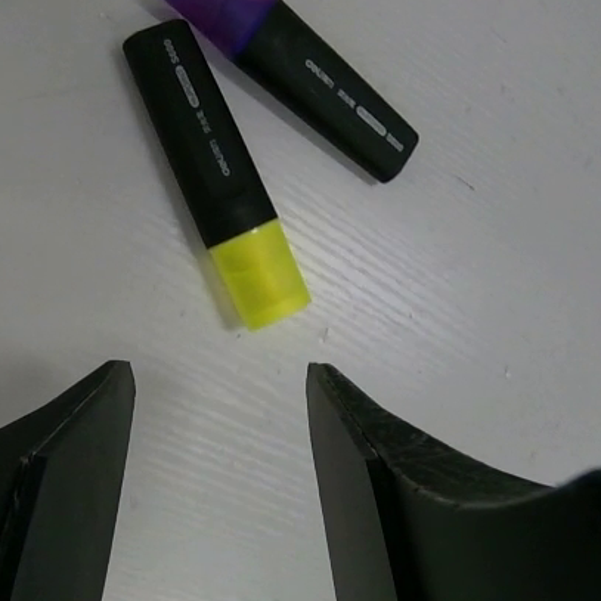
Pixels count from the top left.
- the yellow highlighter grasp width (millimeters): 25
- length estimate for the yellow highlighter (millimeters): 103
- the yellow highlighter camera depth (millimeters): 190
